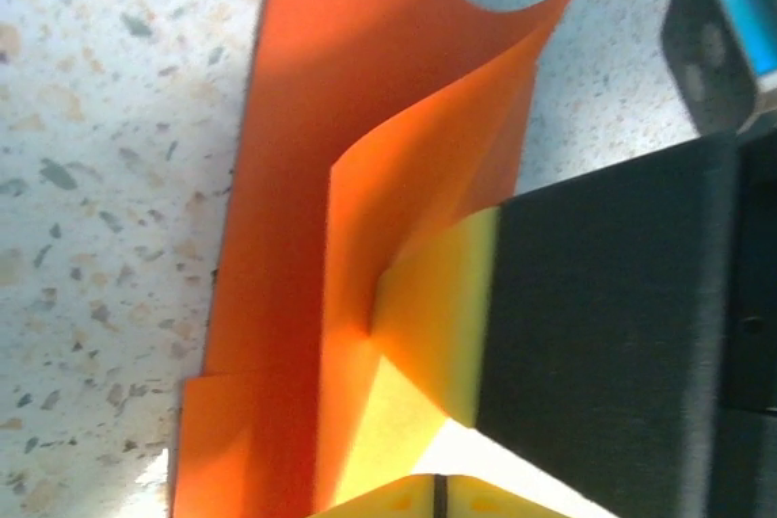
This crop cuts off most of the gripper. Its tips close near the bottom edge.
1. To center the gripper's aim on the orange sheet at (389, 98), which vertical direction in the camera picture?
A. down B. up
B
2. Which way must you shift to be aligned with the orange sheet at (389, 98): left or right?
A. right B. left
B
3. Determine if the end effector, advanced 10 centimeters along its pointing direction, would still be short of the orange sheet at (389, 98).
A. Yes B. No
B
